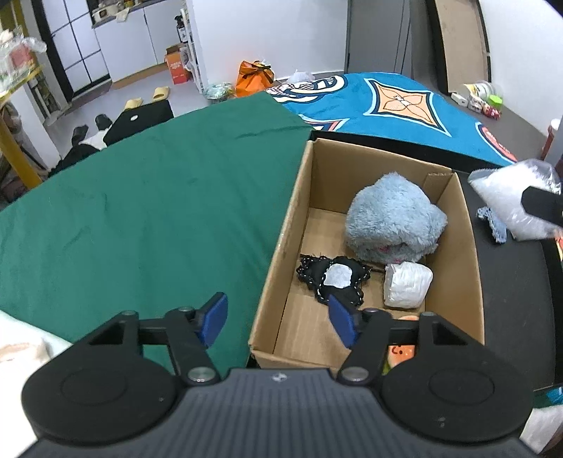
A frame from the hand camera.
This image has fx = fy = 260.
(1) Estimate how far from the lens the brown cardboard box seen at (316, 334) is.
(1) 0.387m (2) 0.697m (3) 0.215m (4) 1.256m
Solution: 3
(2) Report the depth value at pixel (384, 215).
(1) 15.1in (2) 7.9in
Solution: 2
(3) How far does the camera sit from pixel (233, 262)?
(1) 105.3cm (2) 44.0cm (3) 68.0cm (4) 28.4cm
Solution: 4
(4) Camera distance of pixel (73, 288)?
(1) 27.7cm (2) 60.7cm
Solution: 1
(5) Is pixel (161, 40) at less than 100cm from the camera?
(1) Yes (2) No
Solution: 2
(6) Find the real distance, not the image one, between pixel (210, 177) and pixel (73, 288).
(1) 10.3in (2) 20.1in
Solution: 1
